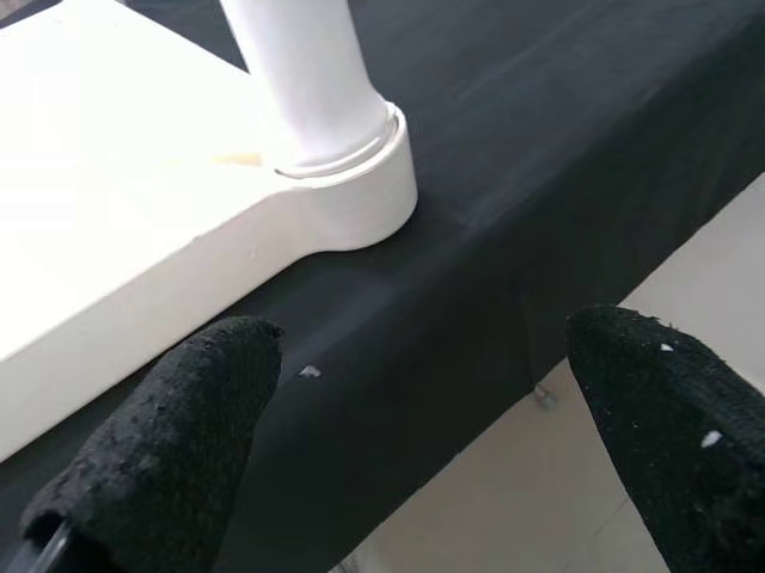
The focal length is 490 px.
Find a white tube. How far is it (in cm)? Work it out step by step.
Location: (325, 116)
Endpoints: (259, 91), (363, 62)
Apparent size = √((363 − 259)² + (91 − 62)²) = 108 px
True size ≈ 4.0 cm
Depth = focal length × true size ÷ apparent size = 490 × 4.0 ÷ 108 = 18.1 cm
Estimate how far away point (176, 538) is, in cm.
6.0
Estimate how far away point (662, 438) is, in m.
0.070
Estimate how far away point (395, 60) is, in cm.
31.4
